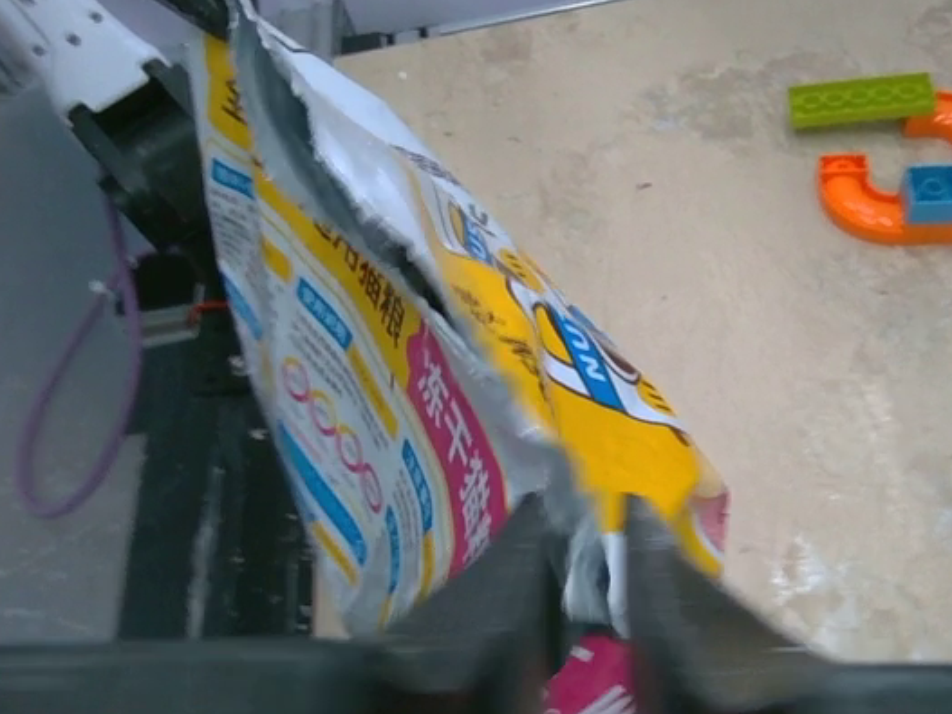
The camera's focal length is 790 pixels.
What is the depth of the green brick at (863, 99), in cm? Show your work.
Physical span: about 9.6 cm
Edges: (790, 108), (934, 92)
Span in pixels = sqrt((934 - 790)^2 + (108 - 92)^2) = 145 px
Distance from the camera = focal length * physical span / span in pixels = 790 * 9.6 / 145 = 52.3 cm
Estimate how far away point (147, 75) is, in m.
0.419
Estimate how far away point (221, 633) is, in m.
0.427
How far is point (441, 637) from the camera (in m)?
0.081
